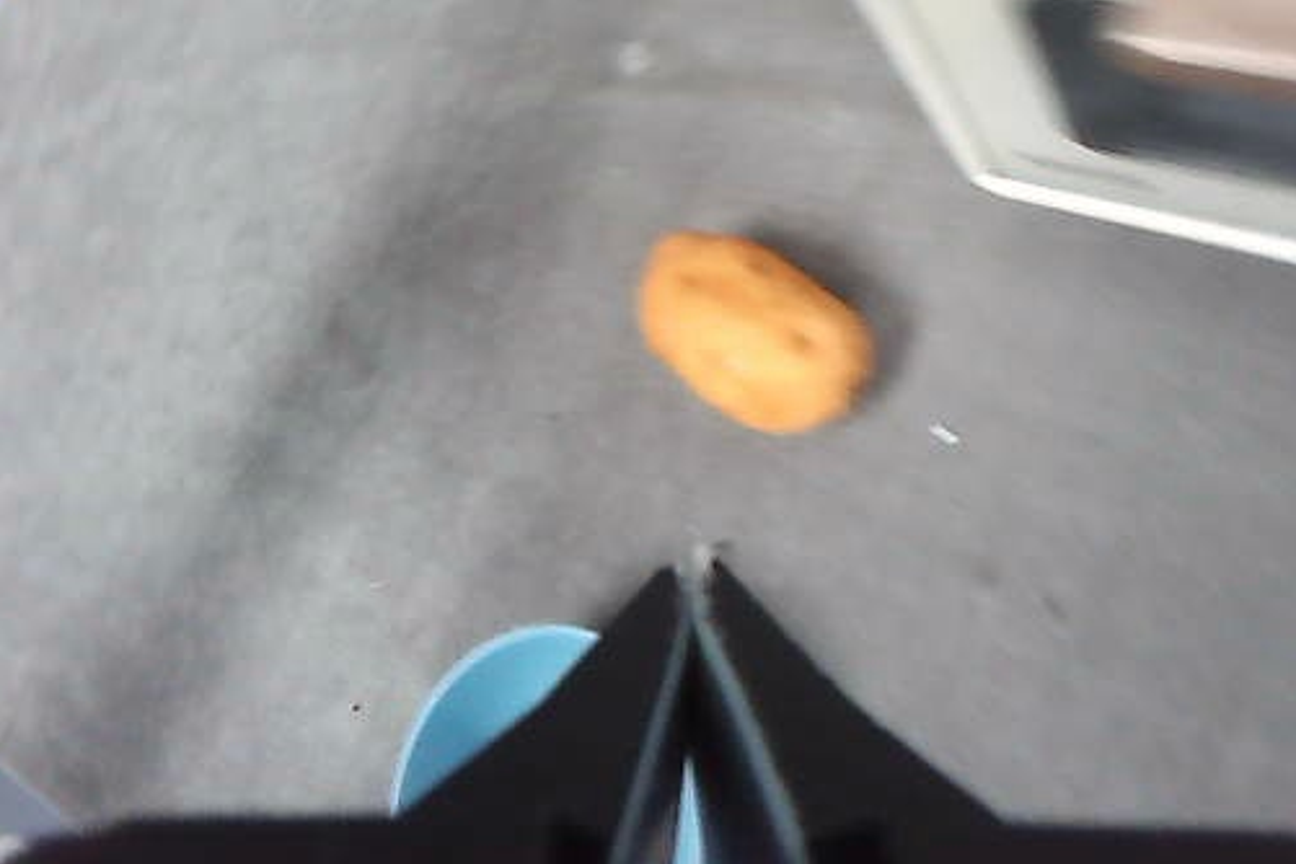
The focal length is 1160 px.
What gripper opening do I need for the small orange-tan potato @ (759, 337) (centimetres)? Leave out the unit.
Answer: 5.7
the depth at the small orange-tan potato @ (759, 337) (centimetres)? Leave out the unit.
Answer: 39.9
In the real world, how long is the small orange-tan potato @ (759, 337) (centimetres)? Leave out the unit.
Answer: 9.2
